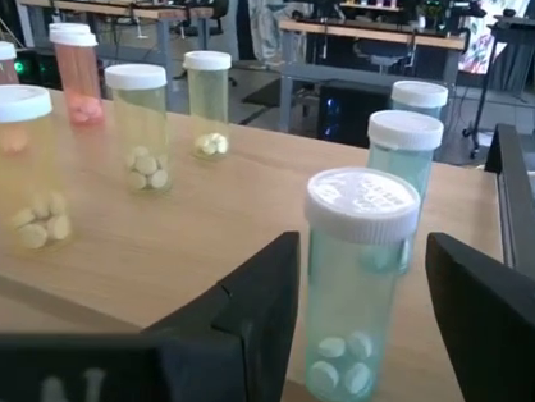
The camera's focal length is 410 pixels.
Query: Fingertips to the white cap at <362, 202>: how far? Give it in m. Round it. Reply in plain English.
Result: Distance from the fingertips to the white cap at <362, 202>: 0.02 m.
